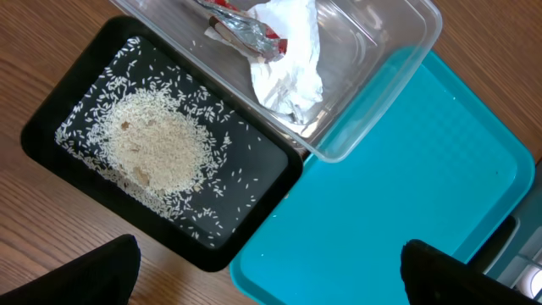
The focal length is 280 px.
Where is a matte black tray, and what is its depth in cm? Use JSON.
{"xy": [212, 258], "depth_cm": 37.0}
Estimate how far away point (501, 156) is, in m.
0.413
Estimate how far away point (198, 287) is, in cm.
38.1
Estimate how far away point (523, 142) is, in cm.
41.9
